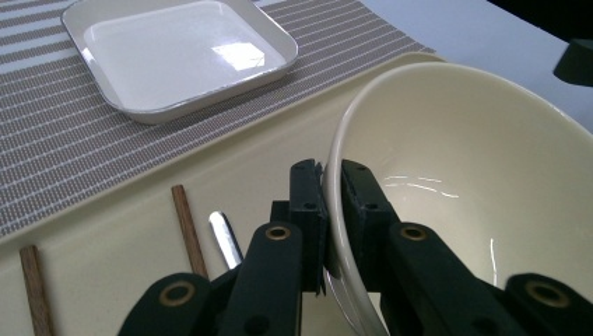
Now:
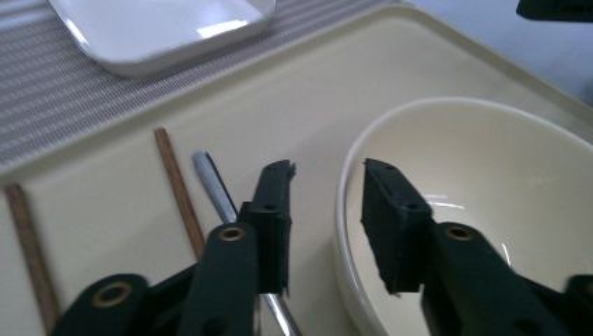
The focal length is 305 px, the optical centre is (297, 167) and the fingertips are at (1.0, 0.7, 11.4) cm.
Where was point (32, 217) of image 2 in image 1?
[46, 283]
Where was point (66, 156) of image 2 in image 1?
[83, 215]
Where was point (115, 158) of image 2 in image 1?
[131, 217]
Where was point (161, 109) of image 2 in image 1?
[179, 164]
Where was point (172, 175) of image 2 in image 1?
[188, 239]
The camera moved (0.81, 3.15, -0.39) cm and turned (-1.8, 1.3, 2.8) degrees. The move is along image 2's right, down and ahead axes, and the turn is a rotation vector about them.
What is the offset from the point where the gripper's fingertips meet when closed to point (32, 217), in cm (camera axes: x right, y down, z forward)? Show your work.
In image 1: (46, 283)
Lens distortion: small
Corrected for the turn = (46, 283) rotated by (1.8, -1.3, -2.8) degrees = (43, 287)
Parallax in y = 287 − 217 = 70 px
Pixels from centre = 287 − 167 = 120 px
Depth = (focal length × move down − pixels from centre × move ahead) ÷ parallax = (305 × 3.15 − 120 × (-0.39)) ÷ 70 = (960.75 − (-46.8)) ÷ 70 = 1007.55 ÷ 70 = 14.4 cm
Right of the camera ≈ -12.7 cm
Down from the camera ≈ 2.4 cm
Offset = (right, down, depth) − fingertips = (-12.7, 2.4, 14.4) − (1.0, 0.7, 11.4) = (-13.7, 1.7, 3.0) cm
Would the fingertips close on that exact spot? no
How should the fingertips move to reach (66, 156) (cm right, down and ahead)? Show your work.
In image 1: (83, 215)
Lens distortion: small
Corrected for the turn = (83, 215) rotated by (1.8, -1.3, -2.8) degrees = (76, 217)
Parallax in y = 217 − 156 = 61 px
Pixels from centre = 217 − 167 = 50 px
Depth = (focal length × move down − pixels from centre × move ahead) ÷ parallax = (305 × 3.15 − 50 × (-0.39)) ÷ 61 = (960.75 − (-19.5)) ÷ 61 = 980.25 ÷ 61 = 16.1 cm
Right of the camera ≈ -12.4 cm
Down from the camera ≈ -0.6 cm
Offset = (right, down, depth) − fingertips = (-12.4, -0.6, 16.1) − (1.0, 0.7, 11.4) = (-13.4, -1.3, 4.7) cm
Would the fingertips close on that exact spot? no
